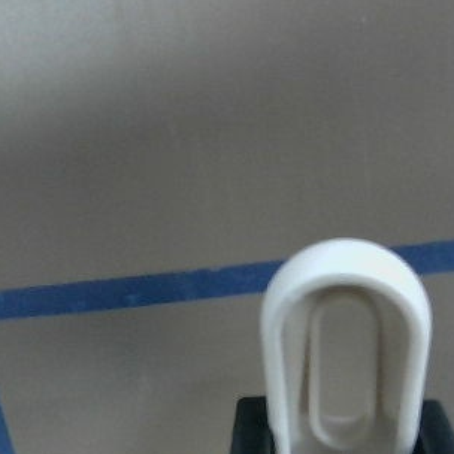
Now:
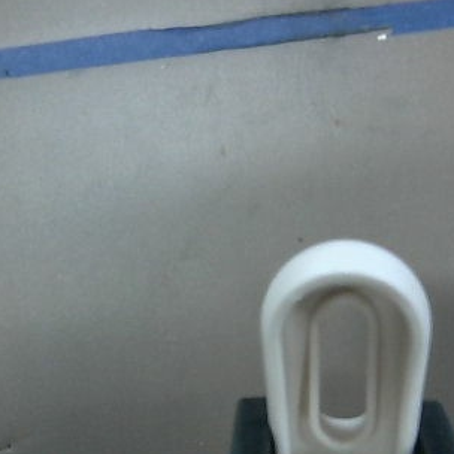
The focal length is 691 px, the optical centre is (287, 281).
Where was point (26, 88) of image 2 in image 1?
out of view
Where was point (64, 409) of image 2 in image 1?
out of view
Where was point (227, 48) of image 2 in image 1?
out of view
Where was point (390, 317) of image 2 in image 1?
moved
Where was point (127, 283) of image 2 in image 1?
out of view
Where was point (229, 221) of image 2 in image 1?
out of view
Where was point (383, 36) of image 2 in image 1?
out of view
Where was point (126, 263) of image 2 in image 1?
out of view
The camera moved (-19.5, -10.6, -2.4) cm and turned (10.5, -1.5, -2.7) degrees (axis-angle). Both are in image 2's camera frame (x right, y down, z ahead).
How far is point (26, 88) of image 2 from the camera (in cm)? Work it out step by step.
In image 1: out of view, so can't triangulate
Depth ≈ 23.9 cm
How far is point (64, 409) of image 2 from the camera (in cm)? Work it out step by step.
In image 1: out of view, so can't triangulate
Depth ≈ 24.8 cm
